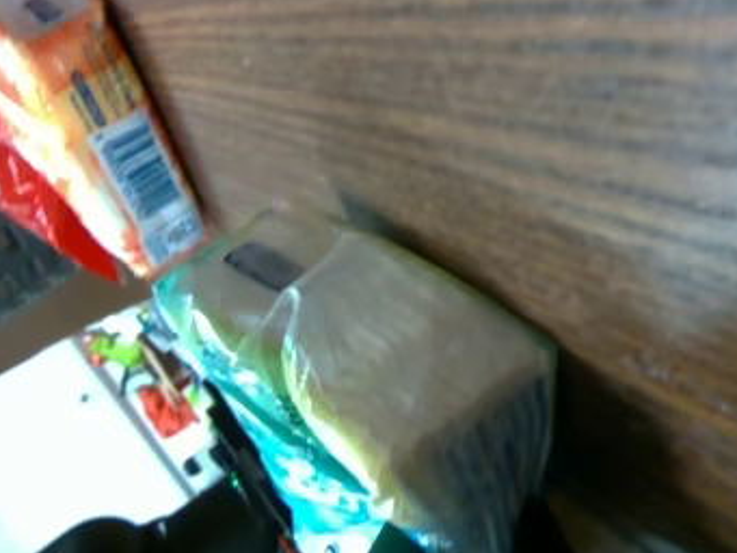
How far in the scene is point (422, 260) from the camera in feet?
0.286

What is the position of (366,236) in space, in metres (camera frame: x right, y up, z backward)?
(0.000, 0.005, -0.094)

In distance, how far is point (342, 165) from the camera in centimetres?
9.7

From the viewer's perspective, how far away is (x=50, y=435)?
2710mm

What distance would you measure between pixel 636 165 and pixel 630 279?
1.1 cm

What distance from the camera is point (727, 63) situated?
0.036 metres

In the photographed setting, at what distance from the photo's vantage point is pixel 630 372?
62mm

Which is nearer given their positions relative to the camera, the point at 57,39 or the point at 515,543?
the point at 515,543

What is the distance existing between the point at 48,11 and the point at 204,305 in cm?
10.6

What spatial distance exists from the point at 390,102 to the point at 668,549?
5.8 centimetres

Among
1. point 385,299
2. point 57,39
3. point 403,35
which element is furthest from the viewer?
point 57,39

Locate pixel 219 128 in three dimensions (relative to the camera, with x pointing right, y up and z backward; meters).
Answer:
(-0.029, 0.029, -0.144)

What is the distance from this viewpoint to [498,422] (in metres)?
0.071

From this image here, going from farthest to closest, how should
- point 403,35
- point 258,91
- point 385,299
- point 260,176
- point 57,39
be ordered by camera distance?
point 57,39 → point 260,176 → point 258,91 → point 385,299 → point 403,35

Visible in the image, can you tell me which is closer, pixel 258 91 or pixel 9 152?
pixel 258 91

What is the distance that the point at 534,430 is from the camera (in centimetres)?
7.5

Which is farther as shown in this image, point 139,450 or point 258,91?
point 139,450

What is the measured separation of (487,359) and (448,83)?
0.095 feet

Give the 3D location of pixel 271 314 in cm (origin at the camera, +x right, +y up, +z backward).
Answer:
(-1.2, -0.5, -9.2)

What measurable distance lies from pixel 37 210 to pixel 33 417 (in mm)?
2735

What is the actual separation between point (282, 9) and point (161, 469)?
9.563 feet

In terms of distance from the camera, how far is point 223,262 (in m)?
0.103

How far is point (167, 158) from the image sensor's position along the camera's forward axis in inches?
7.57
